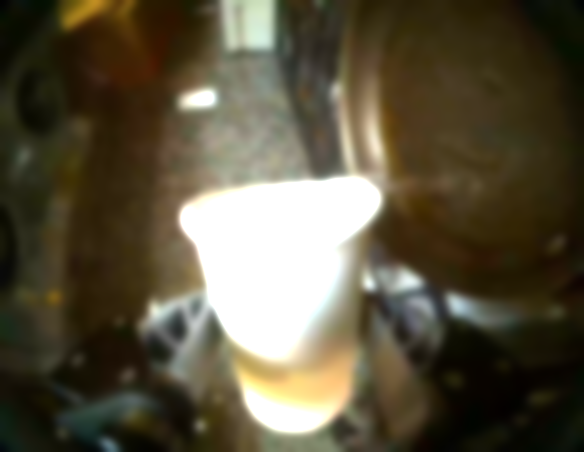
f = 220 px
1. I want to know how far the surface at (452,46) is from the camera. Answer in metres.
0.102 meters
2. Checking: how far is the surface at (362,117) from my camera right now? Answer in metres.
0.187 meters
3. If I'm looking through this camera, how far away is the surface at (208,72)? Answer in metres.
0.694 meters
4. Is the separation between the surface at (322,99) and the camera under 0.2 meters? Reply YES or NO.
NO
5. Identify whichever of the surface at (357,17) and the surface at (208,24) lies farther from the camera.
the surface at (208,24)
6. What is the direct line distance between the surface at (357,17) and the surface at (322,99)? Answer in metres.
0.236 meters
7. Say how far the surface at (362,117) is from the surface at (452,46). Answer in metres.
0.092 meters
